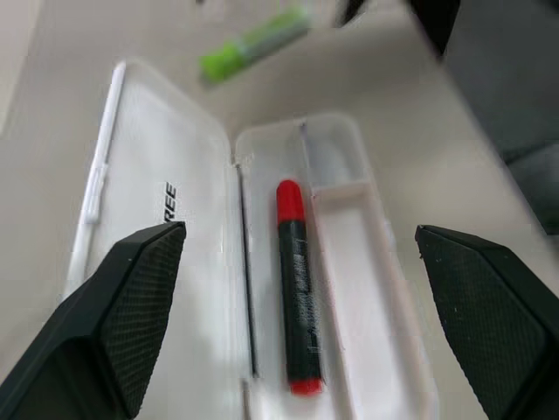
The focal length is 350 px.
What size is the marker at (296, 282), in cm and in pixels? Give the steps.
True size ≈ 12.4 cm
Endpoints: (288, 180), (306, 395)
Size in the image = sqrt((306 - 288)^2 + (395 - 180)^2) = 216 px
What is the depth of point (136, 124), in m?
0.17
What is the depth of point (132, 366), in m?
0.07
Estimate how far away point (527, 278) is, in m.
0.07
